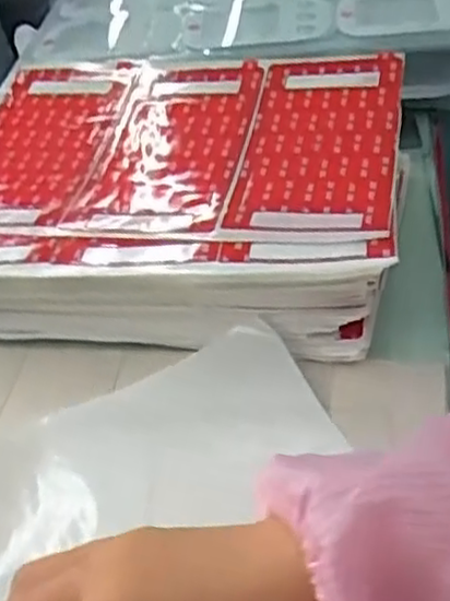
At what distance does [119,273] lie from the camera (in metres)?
0.44

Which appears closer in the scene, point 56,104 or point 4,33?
point 56,104

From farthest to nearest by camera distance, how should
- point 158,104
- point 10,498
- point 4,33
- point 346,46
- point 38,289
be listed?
1. point 4,33
2. point 346,46
3. point 158,104
4. point 38,289
5. point 10,498

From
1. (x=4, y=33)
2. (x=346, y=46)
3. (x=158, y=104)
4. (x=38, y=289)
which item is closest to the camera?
(x=38, y=289)

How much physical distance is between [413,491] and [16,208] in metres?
0.35

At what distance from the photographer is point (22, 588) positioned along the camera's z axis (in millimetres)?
286

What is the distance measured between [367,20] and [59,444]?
466 mm

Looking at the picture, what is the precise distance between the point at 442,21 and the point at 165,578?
0.58 metres

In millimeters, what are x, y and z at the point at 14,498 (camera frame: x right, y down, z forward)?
(-118, 111, 411)

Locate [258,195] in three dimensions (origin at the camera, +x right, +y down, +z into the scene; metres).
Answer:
(0.021, -0.064, 0.489)

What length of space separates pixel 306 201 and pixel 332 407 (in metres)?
0.13

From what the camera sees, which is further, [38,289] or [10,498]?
[38,289]

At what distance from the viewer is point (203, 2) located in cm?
76.3

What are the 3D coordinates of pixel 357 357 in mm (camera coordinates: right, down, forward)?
(82, 36, 458)

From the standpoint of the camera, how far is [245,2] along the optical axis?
2.509 ft

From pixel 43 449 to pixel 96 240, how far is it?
0.431 ft

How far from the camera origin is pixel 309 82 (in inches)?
22.84

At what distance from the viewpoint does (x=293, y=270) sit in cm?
42.4

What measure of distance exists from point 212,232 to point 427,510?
240mm

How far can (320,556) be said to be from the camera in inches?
10.17

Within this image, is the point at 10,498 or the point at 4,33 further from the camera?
the point at 4,33

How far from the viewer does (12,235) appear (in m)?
0.49

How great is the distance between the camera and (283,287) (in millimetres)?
428
